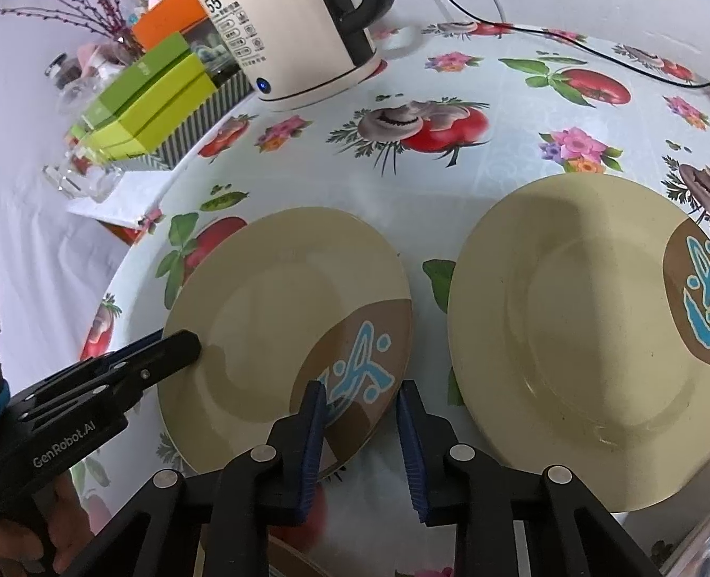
Operator: what depth is the spot at pixel (592,279) at
Robot: Maybe 4.5 in.
Operator: the depth at the spot at pixel (521,141)?
Robot: I'd say 6.9 in.
Operator: What depth would a depth sensor at the camera report for the tabletop at (464,157)?
Robot: The tabletop at (464,157) sits about 7.2 in away.
Operator: How far from the camera would you say the spot at pixel (458,263) is?
Robot: Maybe 5.1 in.
Operator: how far is the spot at pixel (425,507) from the spot at pixel (458,263) in real life
Robot: I get 3.7 in.
Operator: Find the depth of the spot at pixel (394,418).
Robot: The spot at pixel (394,418) sits about 5.0 in away.
Operator: The spot at pixel (270,231) or the spot at pixel (425,507): which one is farther away from the camera?
Robot: It would be the spot at pixel (270,231).
Operator: How long would a straight line from the tabletop at (464,157) to the spot at pixel (387,144) be?
Robot: They're about 2.2 in apart.
